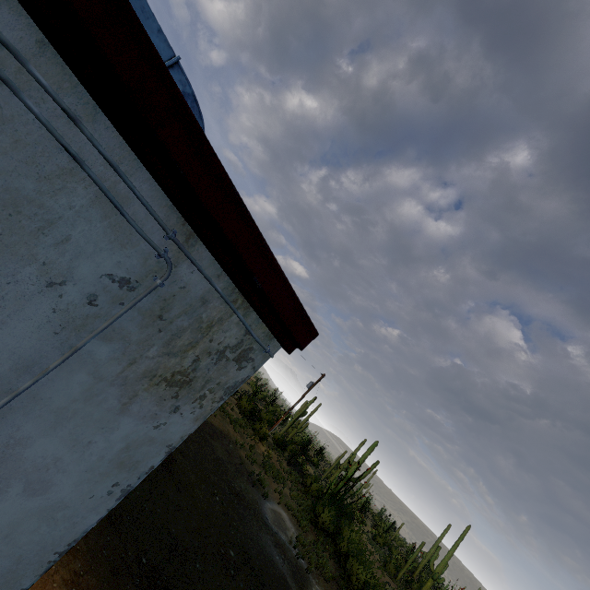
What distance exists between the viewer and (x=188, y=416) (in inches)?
72.6

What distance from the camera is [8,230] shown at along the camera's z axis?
102 cm

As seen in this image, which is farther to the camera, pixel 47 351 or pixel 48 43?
pixel 47 351

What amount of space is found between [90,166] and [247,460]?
20.2 m

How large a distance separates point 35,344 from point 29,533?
1.12 m

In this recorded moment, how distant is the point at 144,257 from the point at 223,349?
28.8 inches

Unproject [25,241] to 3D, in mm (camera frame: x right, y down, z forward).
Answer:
(-970, -191, 1062)

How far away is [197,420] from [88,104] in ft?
5.64

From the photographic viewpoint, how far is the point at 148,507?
22.6ft

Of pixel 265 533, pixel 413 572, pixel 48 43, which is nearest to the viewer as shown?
pixel 48 43

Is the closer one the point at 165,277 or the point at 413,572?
the point at 165,277

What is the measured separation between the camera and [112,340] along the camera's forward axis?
1384mm

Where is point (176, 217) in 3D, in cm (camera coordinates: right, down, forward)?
(-53, -35, 133)

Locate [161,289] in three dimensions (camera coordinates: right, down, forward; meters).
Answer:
(-0.64, -0.02, 1.42)

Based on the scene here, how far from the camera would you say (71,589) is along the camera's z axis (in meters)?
4.17

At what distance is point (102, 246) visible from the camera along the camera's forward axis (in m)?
1.21

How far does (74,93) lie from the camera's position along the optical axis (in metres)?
0.99

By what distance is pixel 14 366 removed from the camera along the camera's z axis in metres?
1.19

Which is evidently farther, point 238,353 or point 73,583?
point 73,583

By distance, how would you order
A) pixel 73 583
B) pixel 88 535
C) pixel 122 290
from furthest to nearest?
pixel 88 535 → pixel 73 583 → pixel 122 290

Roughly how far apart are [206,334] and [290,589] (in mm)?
13054

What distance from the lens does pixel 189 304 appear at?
5.06 ft

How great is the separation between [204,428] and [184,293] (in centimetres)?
1608
